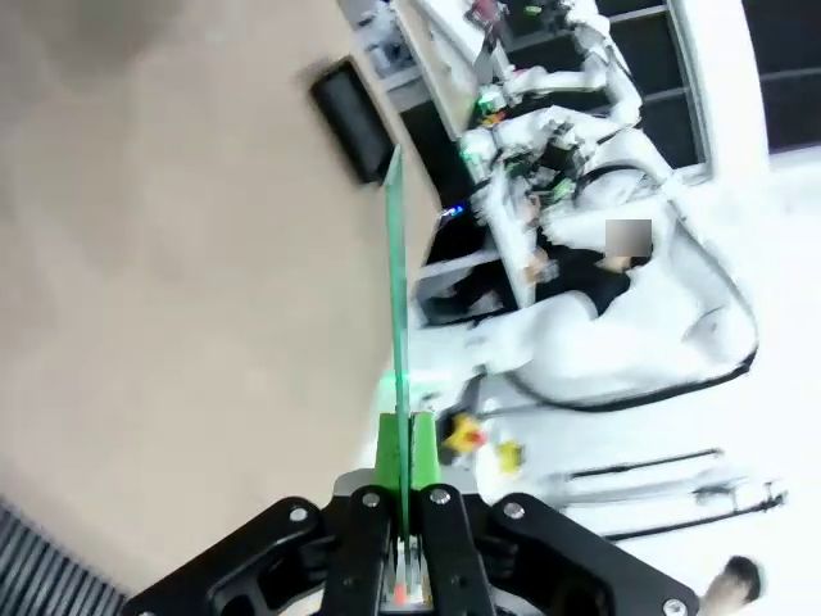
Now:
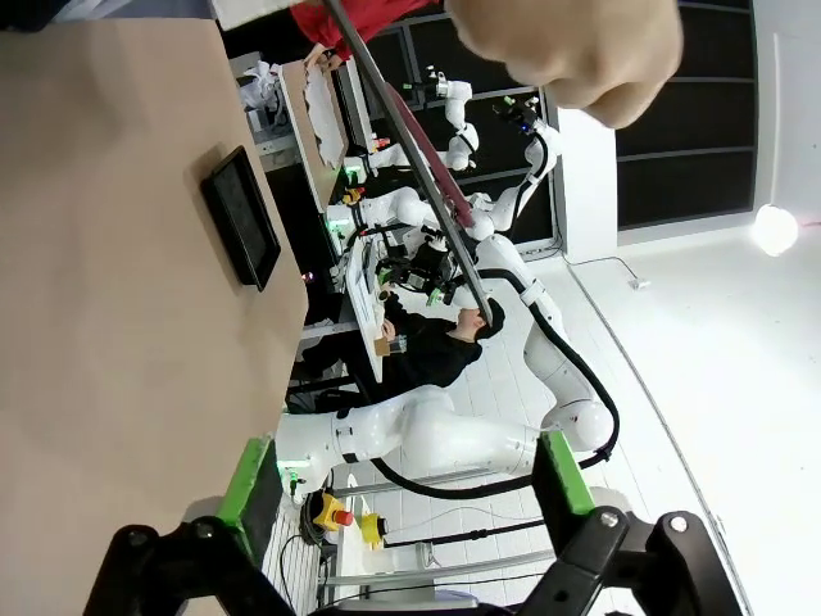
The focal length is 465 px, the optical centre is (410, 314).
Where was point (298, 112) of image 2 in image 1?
[422, 42]
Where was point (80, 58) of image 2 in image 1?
out of view
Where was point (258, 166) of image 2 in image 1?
[372, 80]
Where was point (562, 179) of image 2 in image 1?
[708, 101]
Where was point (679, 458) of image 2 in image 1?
out of view
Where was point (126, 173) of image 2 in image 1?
[223, 80]
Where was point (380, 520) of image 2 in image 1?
[518, 448]
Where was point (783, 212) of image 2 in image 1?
out of view
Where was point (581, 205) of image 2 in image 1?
[729, 129]
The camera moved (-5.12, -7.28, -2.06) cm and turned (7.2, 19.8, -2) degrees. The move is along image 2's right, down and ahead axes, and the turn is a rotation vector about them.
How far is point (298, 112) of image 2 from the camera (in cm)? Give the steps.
Same point in image 1: (422, 42)
Lens distortion: too large to triangulate
Estimated depth ≈ 157.3 cm
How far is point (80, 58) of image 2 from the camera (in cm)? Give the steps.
Same point in image 1: out of view, so can't triangulate
Estimated depth ≈ 30.6 cm
